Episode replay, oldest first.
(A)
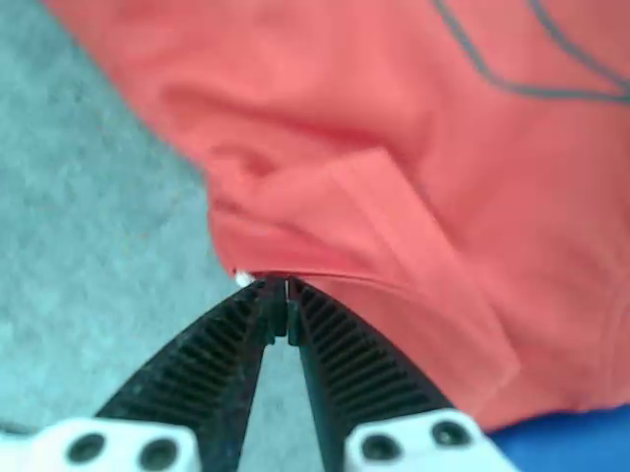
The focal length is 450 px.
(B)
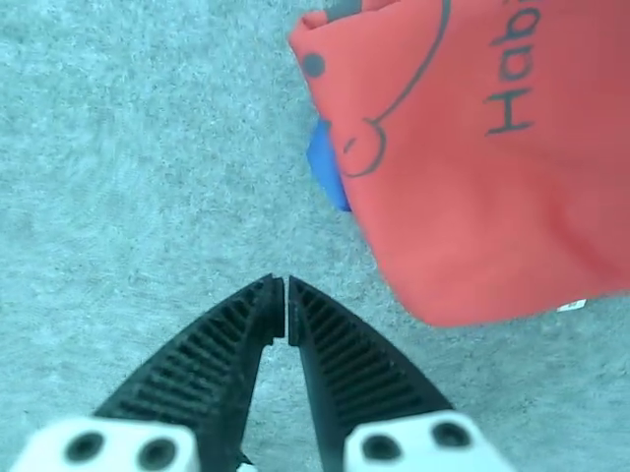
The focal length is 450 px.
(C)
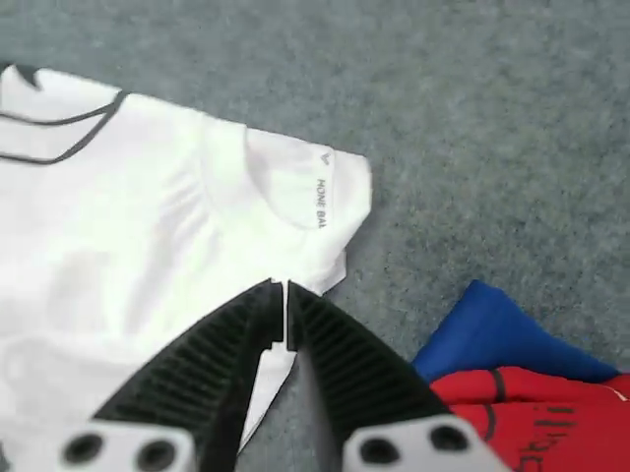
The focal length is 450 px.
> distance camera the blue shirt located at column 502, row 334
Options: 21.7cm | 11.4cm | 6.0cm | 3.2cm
21.7cm
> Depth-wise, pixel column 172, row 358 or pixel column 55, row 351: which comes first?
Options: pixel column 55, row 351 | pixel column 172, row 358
pixel column 172, row 358
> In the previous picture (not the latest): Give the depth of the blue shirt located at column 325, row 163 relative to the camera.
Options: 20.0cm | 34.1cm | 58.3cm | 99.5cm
20.0cm
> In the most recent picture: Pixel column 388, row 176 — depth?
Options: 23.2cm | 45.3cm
23.2cm
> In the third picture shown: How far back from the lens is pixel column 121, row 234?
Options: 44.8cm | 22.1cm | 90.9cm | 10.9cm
22.1cm
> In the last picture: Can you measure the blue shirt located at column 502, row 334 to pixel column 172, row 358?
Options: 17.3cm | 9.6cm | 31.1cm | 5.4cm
17.3cm
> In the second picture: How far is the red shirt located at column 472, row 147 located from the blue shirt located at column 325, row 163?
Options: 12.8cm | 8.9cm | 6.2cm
6.2cm
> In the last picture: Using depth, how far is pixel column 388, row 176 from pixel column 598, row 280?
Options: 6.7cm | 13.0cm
13.0cm
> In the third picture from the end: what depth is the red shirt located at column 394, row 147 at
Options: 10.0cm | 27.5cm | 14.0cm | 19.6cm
14.0cm
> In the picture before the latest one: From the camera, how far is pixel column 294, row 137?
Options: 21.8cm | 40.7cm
21.8cm
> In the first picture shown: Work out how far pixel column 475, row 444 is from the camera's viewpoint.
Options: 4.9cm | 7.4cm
7.4cm
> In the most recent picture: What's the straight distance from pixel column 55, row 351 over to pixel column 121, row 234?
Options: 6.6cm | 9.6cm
6.6cm
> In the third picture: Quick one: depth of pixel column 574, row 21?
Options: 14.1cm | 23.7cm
23.7cm
